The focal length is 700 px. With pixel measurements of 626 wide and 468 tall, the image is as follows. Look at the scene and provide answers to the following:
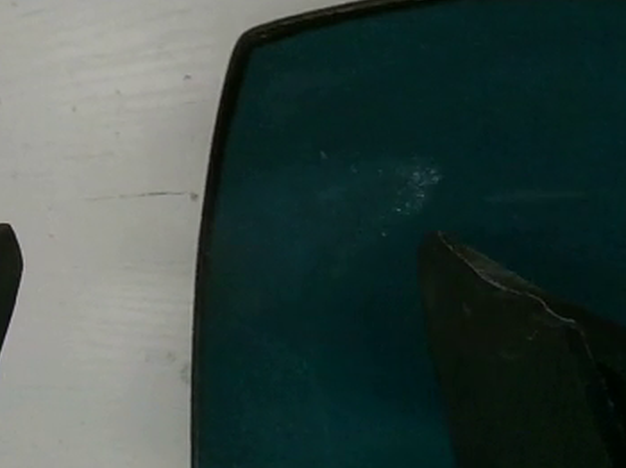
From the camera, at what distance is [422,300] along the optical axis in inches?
6.27

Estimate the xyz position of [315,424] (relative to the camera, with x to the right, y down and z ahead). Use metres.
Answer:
(0.000, 0.047, 0.179)

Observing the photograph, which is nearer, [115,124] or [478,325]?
[478,325]

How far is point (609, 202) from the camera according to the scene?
143 millimetres

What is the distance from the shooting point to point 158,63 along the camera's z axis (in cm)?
20.0

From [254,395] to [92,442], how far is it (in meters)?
0.087

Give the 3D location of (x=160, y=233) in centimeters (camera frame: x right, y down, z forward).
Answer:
(-4.7, 0.0, 21.1)

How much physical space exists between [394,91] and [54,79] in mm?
121

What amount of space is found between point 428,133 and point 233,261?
0.194 feet

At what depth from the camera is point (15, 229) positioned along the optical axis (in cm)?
23.7

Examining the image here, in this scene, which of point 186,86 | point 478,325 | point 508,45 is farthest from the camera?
point 186,86

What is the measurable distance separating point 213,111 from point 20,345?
119 millimetres

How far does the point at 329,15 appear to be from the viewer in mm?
157

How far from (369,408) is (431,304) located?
39mm

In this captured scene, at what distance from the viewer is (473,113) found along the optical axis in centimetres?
14.9

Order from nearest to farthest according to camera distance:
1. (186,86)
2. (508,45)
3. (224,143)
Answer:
(508,45) → (224,143) → (186,86)

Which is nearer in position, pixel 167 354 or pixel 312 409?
pixel 312 409

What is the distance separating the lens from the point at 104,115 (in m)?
0.211

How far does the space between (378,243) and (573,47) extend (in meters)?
0.058

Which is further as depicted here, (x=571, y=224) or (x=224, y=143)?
(x=224, y=143)

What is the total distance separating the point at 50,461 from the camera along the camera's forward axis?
0.818 feet

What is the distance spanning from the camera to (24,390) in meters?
0.249

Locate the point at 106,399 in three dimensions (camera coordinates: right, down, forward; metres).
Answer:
(-0.069, 0.055, 0.232)
